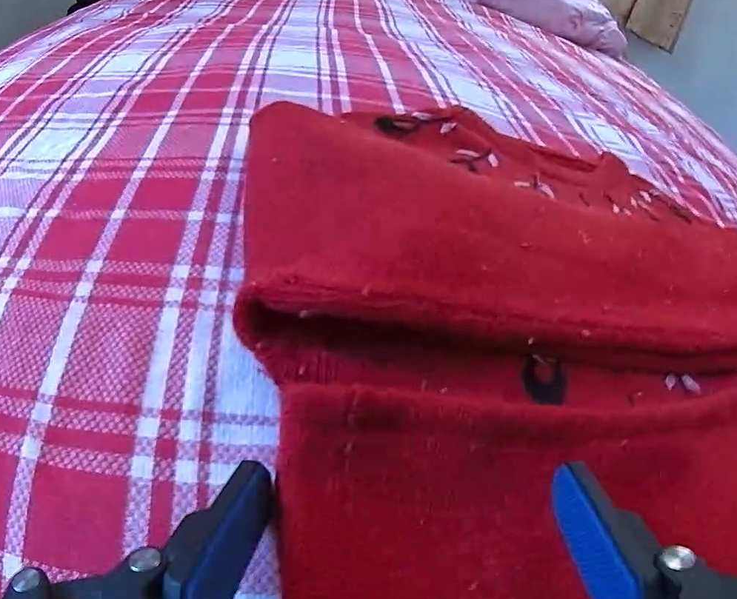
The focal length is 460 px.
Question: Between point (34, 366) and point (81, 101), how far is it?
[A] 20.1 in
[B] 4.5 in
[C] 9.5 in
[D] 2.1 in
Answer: [C]

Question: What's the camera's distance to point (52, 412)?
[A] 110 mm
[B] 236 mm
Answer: [A]

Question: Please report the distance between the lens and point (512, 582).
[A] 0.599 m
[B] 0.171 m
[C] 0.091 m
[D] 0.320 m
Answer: [C]

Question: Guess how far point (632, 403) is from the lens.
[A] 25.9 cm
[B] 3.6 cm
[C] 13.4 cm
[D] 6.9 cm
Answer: [C]

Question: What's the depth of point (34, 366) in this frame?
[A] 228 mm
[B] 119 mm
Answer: [B]

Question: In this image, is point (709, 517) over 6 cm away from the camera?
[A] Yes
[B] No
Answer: [A]

